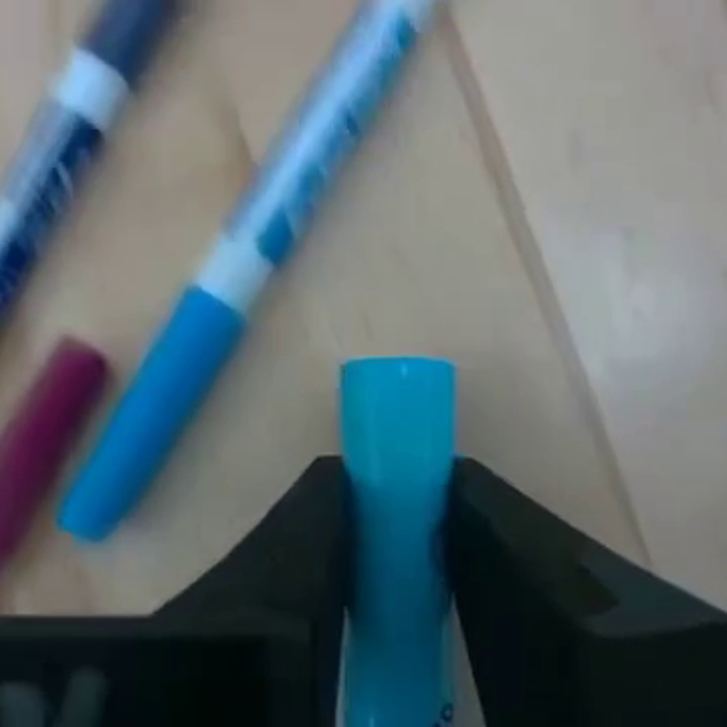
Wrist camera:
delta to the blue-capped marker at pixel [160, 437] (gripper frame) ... Left by 0.039m, then up by 0.006m, then forward by 0.002m.
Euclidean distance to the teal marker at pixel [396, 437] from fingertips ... 0.020m.
